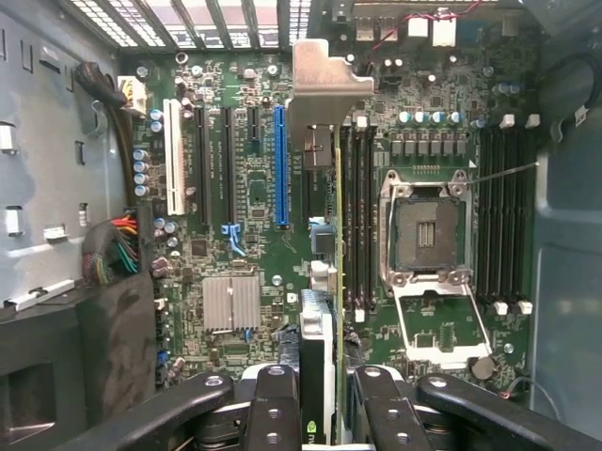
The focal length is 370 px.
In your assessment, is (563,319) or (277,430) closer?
(277,430)

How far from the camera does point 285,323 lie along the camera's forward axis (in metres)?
0.304

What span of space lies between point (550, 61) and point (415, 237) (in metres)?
0.167

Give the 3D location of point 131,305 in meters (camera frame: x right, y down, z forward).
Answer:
(-0.108, 0.049, 0.236)

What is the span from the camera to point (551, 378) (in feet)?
0.943

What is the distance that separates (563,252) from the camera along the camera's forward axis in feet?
0.898

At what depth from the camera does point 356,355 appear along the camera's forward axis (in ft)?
0.436

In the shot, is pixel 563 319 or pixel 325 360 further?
pixel 563 319

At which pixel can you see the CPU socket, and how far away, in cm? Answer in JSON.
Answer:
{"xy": [419, 225], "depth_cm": 30.0}

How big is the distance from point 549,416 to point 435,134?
0.241 metres

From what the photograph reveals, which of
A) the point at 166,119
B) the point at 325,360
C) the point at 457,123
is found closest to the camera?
the point at 325,360

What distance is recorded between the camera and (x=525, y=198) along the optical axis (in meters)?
0.300

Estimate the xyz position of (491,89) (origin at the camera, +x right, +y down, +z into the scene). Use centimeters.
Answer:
(15.3, -11.2, 29.3)

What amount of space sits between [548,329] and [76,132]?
368 millimetres

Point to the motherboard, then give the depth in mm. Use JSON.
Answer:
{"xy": [235, 187], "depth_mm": 289}

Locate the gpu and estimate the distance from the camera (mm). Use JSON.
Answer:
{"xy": [321, 320], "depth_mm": 130}

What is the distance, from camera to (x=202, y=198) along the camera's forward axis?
0.284m

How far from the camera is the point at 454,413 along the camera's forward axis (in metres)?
0.091

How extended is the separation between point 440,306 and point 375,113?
16.7 cm

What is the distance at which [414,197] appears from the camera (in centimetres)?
29.7
